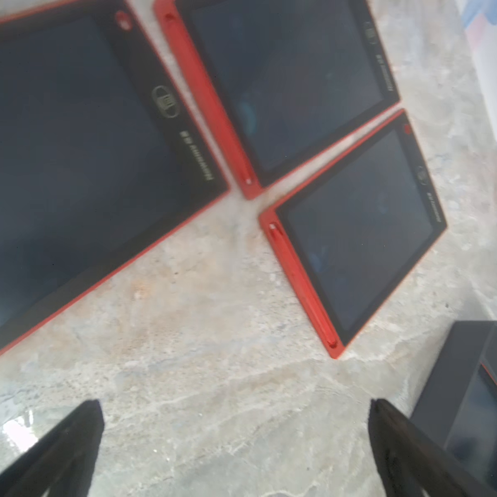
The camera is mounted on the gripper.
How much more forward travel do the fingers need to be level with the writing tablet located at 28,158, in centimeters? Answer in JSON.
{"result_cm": 10.4}
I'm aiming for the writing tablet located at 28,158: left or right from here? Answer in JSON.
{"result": "left"}
